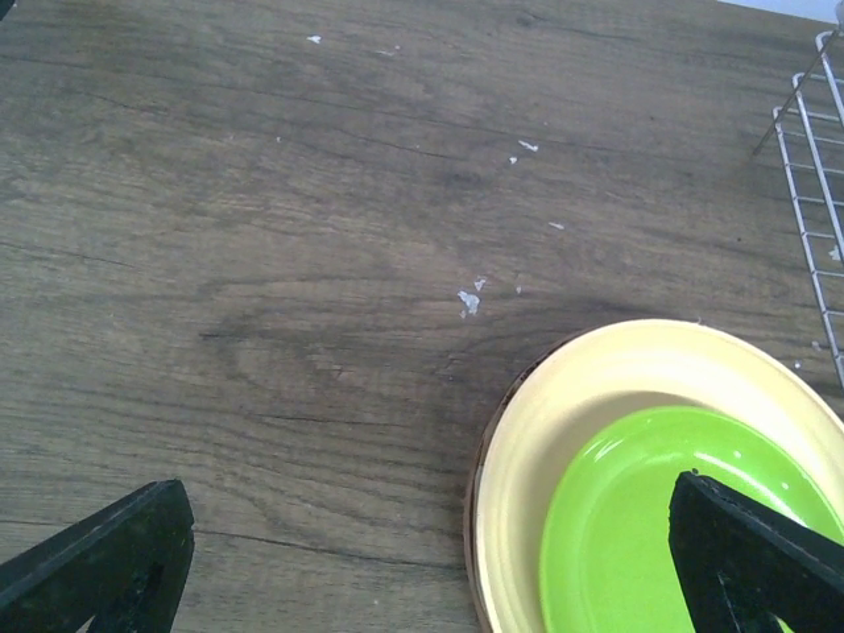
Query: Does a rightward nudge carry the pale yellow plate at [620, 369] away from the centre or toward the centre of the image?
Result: away from the centre
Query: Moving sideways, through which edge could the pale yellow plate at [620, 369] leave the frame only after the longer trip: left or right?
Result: left
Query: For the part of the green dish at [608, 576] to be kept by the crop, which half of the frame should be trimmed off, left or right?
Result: left
